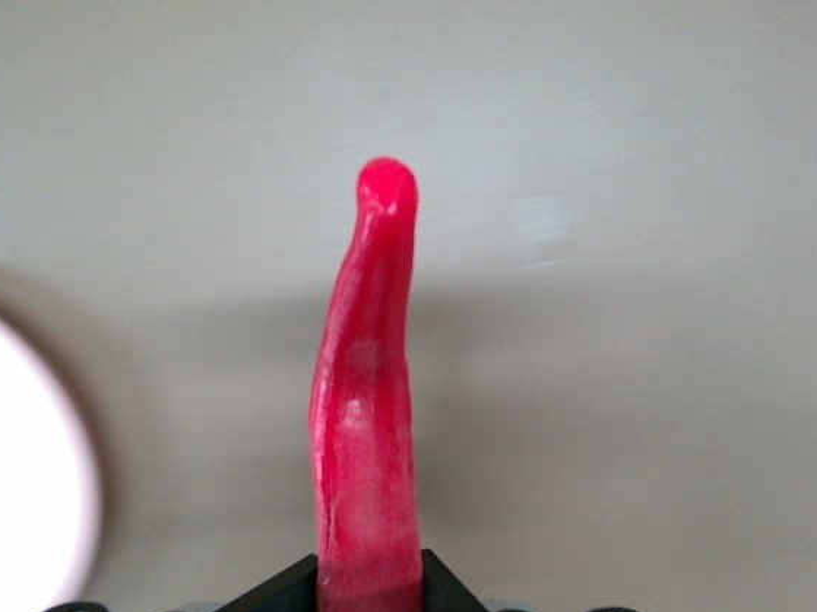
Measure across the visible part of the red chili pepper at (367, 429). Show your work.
Actual size ≈ 2.2 cm
Endpoints: (310, 431), (410, 429)
Size in the image = √((410 − 310)² + (431 − 429)²) = 100 px
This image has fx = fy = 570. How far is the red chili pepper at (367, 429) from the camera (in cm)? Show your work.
Depth = focal length × actual size / size in the image = 570 × 2.2 / 100 = 12.5 cm
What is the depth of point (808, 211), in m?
0.233
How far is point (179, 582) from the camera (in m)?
0.288
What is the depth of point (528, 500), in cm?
27.0
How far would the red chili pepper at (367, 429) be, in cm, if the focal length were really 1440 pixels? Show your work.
Depth = focal length × actual size / size in the image = 1440 × 2.2 / 100 = 31.7 cm
